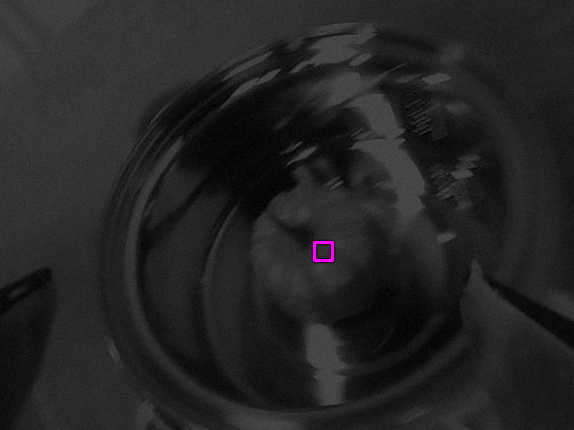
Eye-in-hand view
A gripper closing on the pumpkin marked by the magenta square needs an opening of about 8.1 cm.
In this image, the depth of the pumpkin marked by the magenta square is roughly 31.3 cm.
